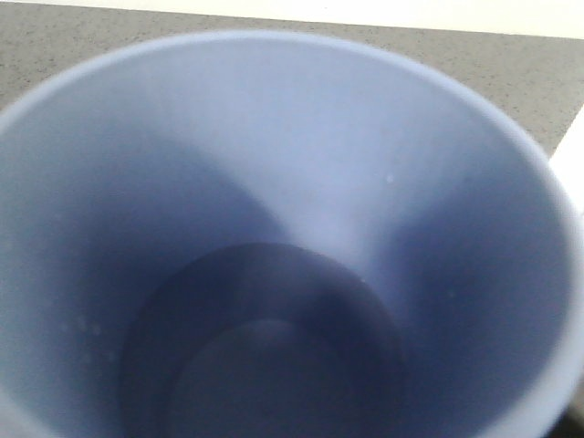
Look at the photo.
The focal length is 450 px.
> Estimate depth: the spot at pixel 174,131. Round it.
9cm
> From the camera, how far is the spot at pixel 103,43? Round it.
29cm
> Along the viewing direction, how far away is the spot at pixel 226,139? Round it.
9cm
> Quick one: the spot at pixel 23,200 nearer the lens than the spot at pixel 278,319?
Yes
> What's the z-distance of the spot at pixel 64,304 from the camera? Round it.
8cm
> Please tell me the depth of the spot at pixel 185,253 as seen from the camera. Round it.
10cm
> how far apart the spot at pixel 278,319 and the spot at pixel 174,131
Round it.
6cm
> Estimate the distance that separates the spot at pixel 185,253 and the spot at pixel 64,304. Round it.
3cm
